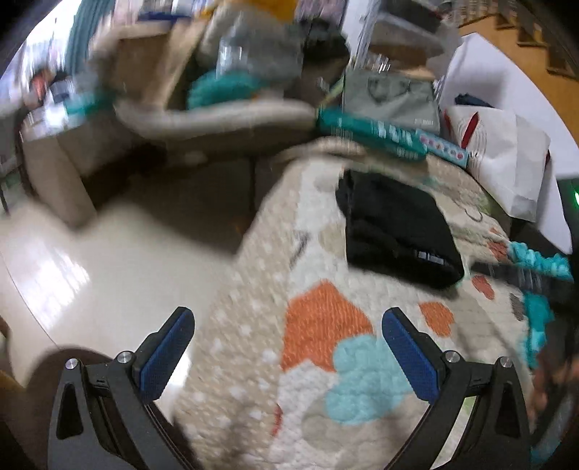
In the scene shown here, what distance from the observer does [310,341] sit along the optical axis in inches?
6.99

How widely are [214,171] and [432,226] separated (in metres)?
1.148

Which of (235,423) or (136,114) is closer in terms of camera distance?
(235,423)

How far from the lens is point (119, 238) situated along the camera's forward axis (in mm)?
647

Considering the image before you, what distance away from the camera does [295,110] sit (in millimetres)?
491

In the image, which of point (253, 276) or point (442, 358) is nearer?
point (442, 358)

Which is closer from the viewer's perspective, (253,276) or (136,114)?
(253,276)

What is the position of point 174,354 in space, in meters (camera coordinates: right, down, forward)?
(-0.052, 0.050, 0.082)

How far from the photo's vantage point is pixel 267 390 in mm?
144

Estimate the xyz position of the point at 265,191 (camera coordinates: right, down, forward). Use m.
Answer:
(-0.082, -0.181, 0.754)

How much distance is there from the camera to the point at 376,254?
0.770ft

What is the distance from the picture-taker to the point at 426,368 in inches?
2.44

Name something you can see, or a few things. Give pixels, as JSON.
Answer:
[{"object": "floor", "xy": [72, 260]}]

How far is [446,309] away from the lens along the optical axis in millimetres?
224

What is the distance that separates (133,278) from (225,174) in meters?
0.771

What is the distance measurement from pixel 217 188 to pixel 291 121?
62.5 cm

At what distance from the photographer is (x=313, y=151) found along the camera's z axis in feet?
1.694

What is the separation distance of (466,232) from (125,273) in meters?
0.916
